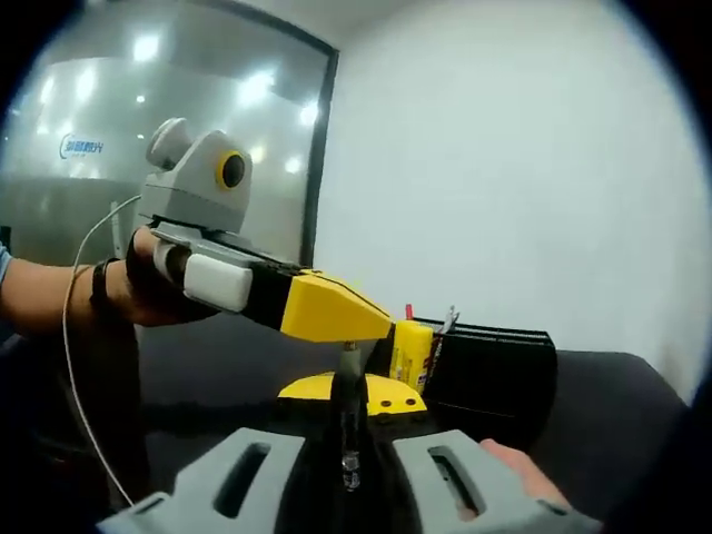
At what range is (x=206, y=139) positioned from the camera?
0.107m

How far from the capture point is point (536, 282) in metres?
0.456

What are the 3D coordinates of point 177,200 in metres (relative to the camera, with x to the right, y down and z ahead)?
(-0.102, -0.038, 0.104)

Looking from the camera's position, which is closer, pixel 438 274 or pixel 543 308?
pixel 543 308

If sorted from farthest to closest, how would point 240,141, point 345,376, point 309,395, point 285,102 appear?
point 285,102
point 240,141
point 345,376
point 309,395

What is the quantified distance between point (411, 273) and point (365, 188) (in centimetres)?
37.4

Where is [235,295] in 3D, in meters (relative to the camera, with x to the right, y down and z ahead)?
(-0.045, 0.011, 0.082)

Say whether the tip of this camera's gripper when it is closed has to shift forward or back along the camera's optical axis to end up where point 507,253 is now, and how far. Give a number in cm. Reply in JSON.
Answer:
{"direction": "forward", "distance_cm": 38.6}

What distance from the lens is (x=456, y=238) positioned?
2.028 ft

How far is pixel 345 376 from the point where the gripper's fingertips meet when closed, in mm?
23

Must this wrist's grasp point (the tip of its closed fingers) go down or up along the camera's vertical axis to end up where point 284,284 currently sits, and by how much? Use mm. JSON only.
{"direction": "up", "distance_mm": 49}

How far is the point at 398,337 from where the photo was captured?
26.7cm

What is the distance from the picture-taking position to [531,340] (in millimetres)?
219

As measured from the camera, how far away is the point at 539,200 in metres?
0.449

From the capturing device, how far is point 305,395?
0.274ft

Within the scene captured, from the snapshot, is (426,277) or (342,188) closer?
(426,277)

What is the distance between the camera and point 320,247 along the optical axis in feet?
3.381

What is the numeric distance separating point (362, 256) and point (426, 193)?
1.076ft

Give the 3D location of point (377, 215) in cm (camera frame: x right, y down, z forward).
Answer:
(8.5, -18.3, 81.9)

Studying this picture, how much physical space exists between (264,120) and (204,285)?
1072 mm

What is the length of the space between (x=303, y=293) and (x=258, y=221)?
918 mm

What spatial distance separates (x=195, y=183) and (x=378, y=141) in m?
0.855

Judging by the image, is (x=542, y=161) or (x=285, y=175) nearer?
(x=542, y=161)

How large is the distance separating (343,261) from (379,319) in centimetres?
83.6

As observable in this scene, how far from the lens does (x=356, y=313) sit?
0.093 metres

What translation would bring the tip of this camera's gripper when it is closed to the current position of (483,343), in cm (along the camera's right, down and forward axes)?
(14.9, 3.9, 12.1)

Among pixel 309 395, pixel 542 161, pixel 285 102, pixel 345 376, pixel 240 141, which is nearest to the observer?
pixel 309 395
